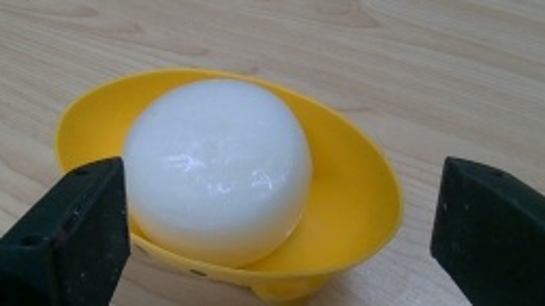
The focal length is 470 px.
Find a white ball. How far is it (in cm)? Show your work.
Pixel: (216, 150)
Edge pixels: (124, 146), (306, 192)
Span in pixels = sqrt((306 - 124)**2 + (192 - 146)**2) = 188 px
Actual span ~ 6.3 cm
Depth = focal length * actual span / span in pixels = 470 * 6.3 / 188 = 15.8 cm
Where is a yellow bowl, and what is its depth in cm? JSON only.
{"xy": [349, 225], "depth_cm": 16.5}
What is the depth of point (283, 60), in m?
0.261
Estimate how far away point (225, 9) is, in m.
0.289
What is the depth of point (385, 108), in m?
0.237
